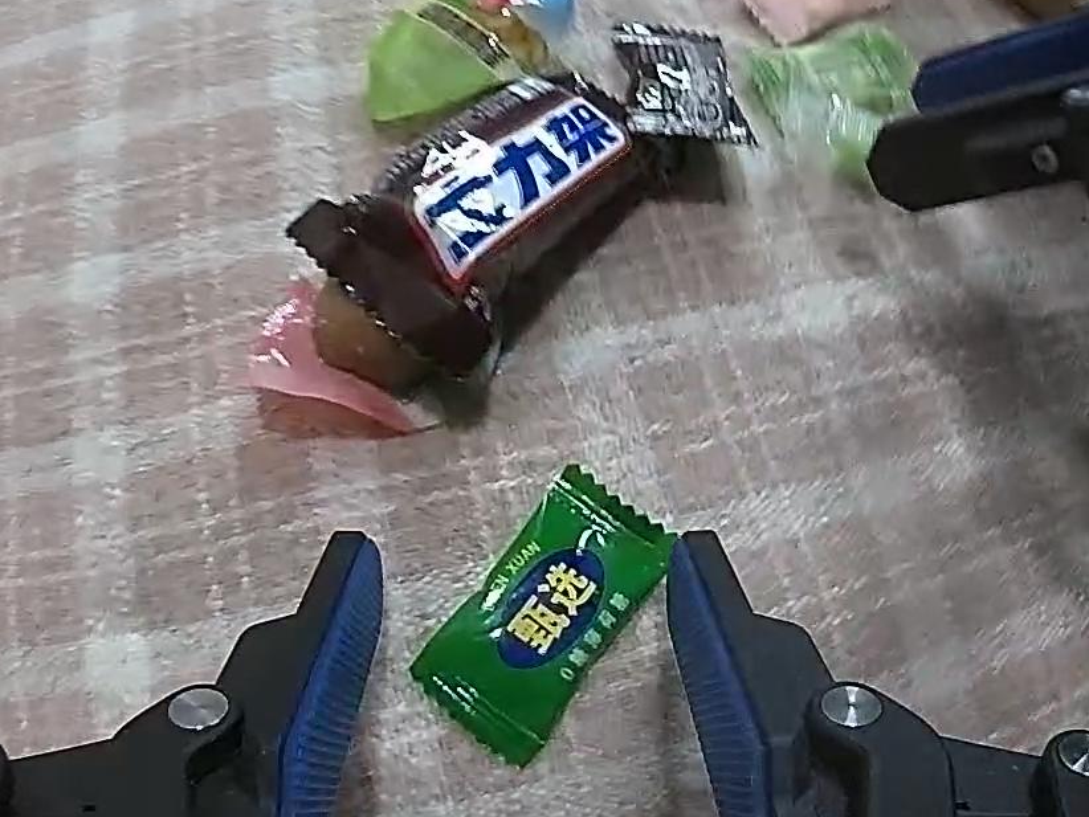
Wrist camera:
> If the image is given a quarter turn clockwise, would the pink sachet at (286,362) end up above or below the dark snack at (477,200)?
above
> Spin the picture half a turn in its own plane. Which side of the dark snack is the pink sachet at (286,362) on then, right or left?
right
